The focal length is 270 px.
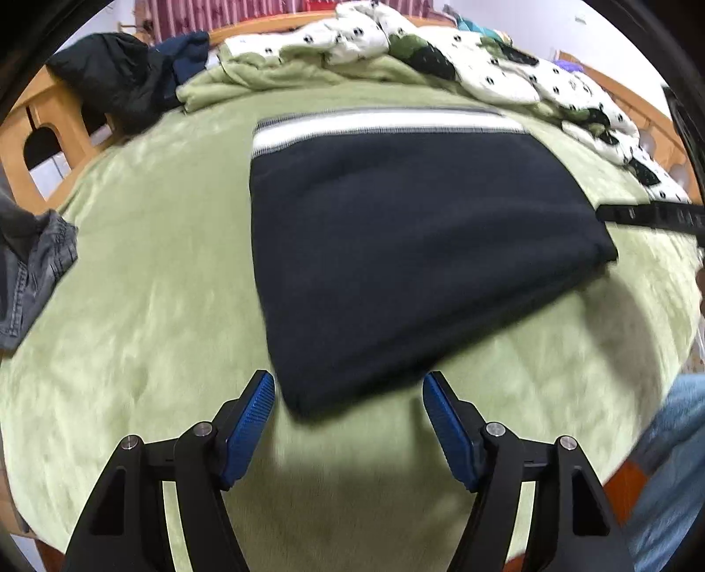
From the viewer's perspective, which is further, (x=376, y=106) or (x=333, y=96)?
(x=333, y=96)

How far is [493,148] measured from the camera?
0.707ft

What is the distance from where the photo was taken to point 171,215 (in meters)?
0.233

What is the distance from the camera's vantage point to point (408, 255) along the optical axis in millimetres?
141

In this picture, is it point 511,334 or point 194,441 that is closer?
point 194,441

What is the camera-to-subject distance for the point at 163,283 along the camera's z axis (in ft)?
0.597

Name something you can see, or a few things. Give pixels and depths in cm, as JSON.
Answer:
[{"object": "dark navy pants", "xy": [397, 247], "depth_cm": 14.5}, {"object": "green blanket", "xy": [146, 286], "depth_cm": 18.1}]

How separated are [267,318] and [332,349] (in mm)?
45

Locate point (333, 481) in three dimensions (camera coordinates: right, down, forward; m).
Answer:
(-0.007, 0.085, 0.112)

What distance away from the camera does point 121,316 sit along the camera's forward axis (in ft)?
0.539

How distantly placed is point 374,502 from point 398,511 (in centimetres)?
1.3

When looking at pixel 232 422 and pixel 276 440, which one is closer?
pixel 232 422

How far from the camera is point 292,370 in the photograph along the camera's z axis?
0.114 m

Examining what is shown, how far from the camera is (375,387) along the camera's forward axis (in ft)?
0.456

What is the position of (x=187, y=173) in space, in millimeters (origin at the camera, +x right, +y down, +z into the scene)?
(-216, -179, 286)

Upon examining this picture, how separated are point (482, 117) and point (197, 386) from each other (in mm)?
385

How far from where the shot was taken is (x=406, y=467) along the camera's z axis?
116 mm

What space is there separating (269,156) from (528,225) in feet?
0.749
